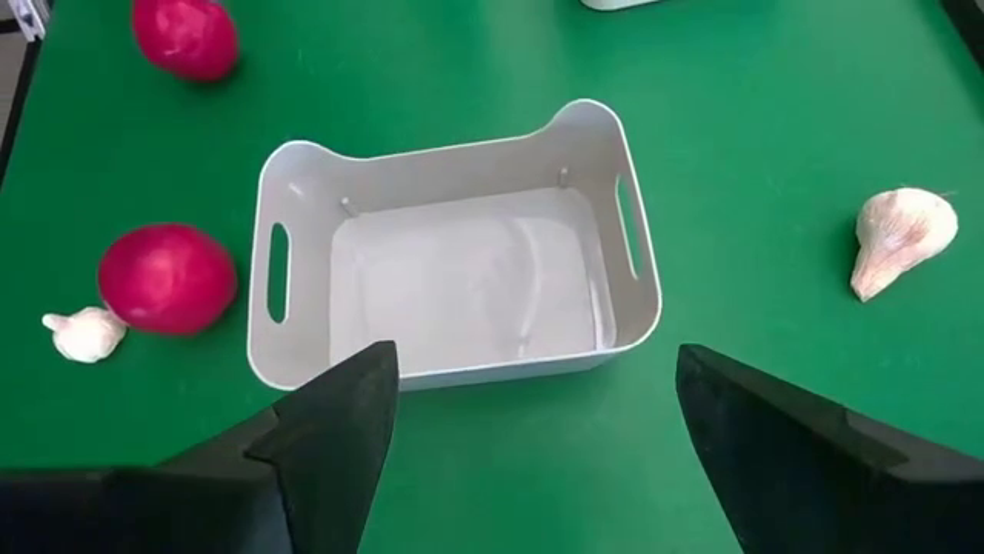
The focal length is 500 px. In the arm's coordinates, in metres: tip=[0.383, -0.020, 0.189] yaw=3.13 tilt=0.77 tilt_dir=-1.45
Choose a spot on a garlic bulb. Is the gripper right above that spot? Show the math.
Garlic bulb: at (907, 217)
Going straight down, the gripper lands at: (554, 444)
Gap right in the picture ≈ 0.198 m
Gap up in the picture ≈ 0.113 m
Picture right, in the arm's axes = (cos(yaw), sin(yaw)) = (cos(3.13), sin(3.13)) = (-1.000, 0.012)
Picture up, in the arm's axes = (-sin(yaw), cos(yaw)) = (-0.012, -1.000)
Move = gap right × picture right + gap up × picture up = 0.198 × (-1.000, 0.012) + 0.113 × (-0.012, -1.000) = (-0.199, -0.111) m
Target = tip + move = (0.383, -0.020) + (-0.199, -0.111) = (0.184, -0.131) m
Distance to move = √((-0.199)² + (-0.111)²) = 0.228 m
Lined up (within 0.02 m)? 0.228 ≥ 0.02, so no
